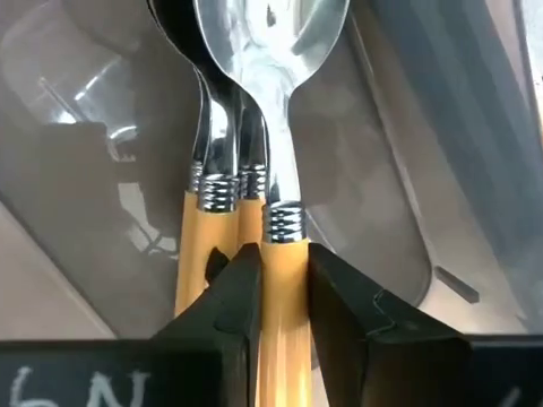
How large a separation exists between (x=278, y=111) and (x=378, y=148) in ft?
0.173

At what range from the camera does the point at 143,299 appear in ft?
0.429

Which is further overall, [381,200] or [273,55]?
[381,200]

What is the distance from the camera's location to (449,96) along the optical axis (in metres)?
0.105

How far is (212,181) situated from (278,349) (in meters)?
0.046

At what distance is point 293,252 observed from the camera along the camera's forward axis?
0.301 feet

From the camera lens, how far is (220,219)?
9.7cm

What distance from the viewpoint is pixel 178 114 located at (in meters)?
0.113

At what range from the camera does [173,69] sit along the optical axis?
109 millimetres

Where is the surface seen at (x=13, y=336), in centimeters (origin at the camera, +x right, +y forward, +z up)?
(-9.1, 12.5, -4.7)

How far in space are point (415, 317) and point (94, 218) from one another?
0.326 feet

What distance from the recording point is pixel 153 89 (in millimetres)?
109

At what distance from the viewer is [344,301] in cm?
7.3

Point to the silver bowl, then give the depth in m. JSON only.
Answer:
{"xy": [268, 33], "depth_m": 0.089}

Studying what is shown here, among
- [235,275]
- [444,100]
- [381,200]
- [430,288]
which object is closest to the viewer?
[235,275]

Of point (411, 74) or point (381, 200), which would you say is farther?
point (381, 200)

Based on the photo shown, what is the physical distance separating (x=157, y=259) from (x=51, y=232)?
35 millimetres

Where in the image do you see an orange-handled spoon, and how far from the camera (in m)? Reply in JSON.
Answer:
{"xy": [279, 135], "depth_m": 0.094}

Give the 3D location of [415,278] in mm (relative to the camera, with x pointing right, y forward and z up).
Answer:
(60, 156, -31)
